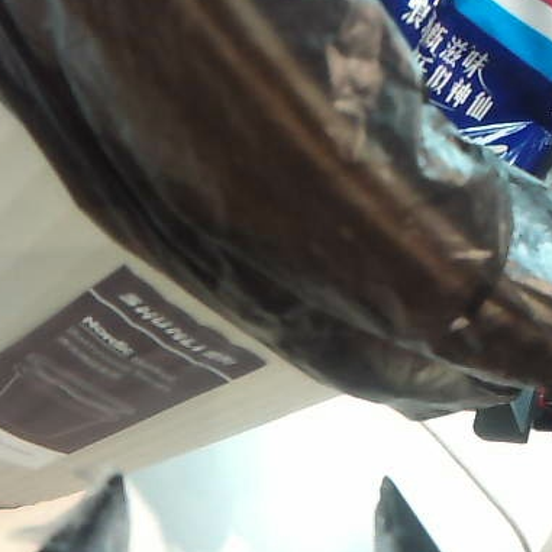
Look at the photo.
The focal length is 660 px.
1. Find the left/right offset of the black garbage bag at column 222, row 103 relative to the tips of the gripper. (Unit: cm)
Roughly 0.4 cm to the left.
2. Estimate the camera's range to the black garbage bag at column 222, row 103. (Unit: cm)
I'd say 9.4 cm.
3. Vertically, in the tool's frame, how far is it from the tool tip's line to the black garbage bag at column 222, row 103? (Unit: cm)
I'd say 5.0 cm up.
